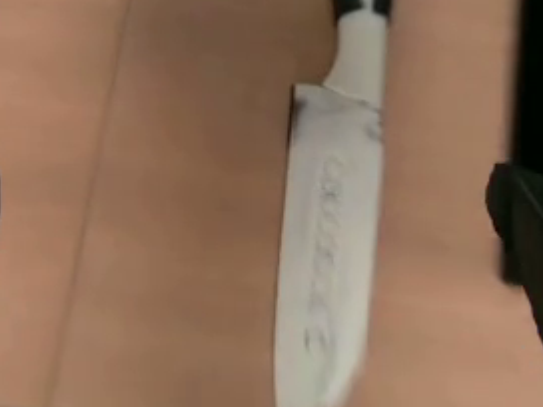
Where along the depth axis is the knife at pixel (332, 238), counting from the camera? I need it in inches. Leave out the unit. 12.5
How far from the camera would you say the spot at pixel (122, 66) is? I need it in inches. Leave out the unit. 13.8
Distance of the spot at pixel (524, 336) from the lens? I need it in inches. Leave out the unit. 12.7
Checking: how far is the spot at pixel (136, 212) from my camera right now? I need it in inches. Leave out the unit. 13.0
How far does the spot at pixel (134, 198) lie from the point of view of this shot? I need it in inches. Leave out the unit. 13.1
